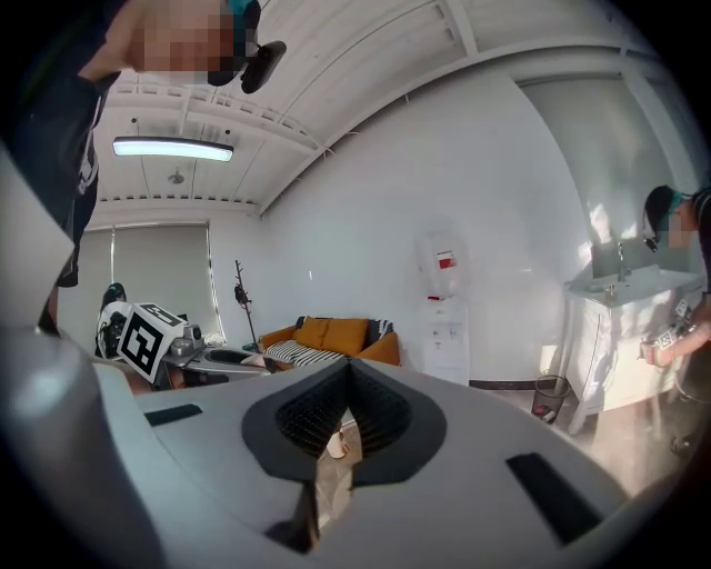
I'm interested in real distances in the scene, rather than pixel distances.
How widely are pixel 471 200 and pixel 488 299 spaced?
28.67 inches

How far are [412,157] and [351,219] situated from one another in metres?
0.85

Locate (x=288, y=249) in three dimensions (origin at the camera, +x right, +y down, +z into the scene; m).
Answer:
(-1.069, -0.467, 2.632)

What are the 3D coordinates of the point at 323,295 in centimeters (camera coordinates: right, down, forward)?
(-38.4, 22.3, 214.8)

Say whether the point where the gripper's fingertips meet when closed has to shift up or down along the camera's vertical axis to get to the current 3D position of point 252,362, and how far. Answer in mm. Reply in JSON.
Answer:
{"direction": "down", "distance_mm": 58}

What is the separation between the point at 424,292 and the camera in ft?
3.70

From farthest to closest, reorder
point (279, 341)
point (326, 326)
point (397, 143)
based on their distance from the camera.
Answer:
point (279, 341) → point (326, 326) → point (397, 143)

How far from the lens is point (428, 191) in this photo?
3.958 ft

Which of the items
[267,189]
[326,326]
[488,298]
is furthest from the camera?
[267,189]

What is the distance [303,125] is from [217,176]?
148.6cm

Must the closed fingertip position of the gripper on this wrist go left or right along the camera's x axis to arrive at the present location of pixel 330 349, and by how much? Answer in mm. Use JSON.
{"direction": "left", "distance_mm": 231}

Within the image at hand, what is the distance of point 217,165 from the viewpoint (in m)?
1.61

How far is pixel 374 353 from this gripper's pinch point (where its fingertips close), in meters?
1.28

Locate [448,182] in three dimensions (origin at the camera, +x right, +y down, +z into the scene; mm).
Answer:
(735, -737, 1096)

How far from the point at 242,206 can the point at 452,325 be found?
3.69 metres

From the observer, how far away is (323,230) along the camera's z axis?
6.682 feet

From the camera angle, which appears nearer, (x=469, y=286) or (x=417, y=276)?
(x=469, y=286)

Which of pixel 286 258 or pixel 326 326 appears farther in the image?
pixel 286 258

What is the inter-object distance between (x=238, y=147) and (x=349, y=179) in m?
1.44

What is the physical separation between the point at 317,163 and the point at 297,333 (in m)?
2.37

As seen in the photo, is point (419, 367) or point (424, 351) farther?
point (419, 367)

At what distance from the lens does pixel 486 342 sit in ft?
3.38

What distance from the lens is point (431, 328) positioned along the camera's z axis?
3.338ft

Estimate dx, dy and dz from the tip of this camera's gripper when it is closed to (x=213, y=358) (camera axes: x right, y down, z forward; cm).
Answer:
(-17.5, 5.2, 6.2)

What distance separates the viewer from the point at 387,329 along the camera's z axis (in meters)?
1.52

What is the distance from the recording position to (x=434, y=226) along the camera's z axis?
1.22m

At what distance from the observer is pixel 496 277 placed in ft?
3.18
